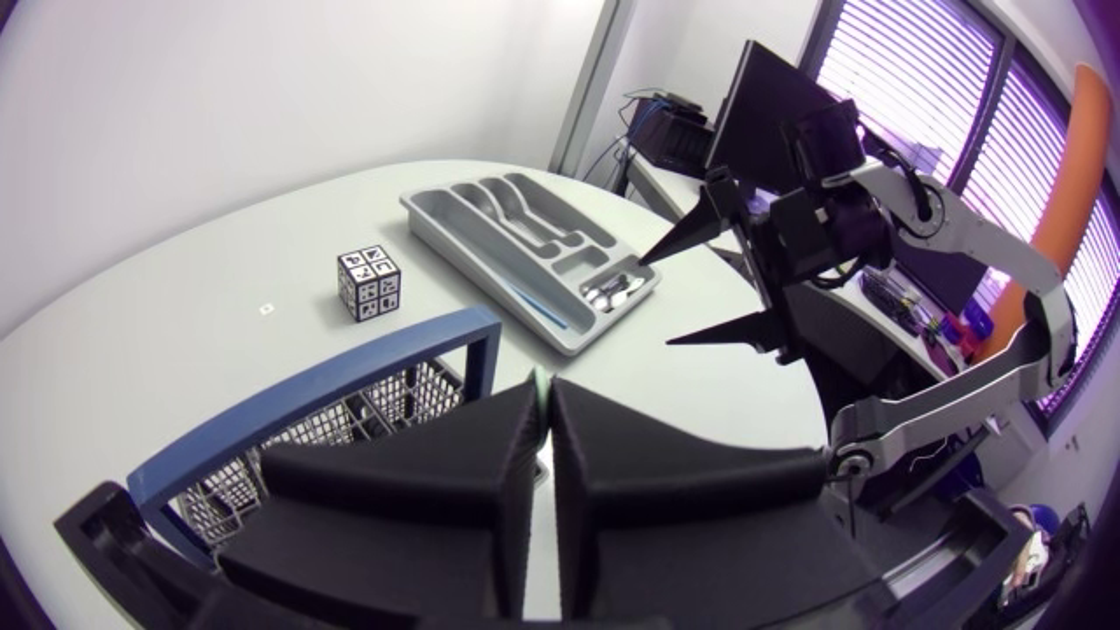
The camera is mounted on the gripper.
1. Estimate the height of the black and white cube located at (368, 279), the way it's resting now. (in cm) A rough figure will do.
6 centimeters
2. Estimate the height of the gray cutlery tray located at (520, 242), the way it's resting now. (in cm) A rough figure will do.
6 centimeters
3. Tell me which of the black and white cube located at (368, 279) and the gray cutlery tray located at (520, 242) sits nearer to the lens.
the black and white cube
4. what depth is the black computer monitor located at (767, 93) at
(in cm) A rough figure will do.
97 centimeters
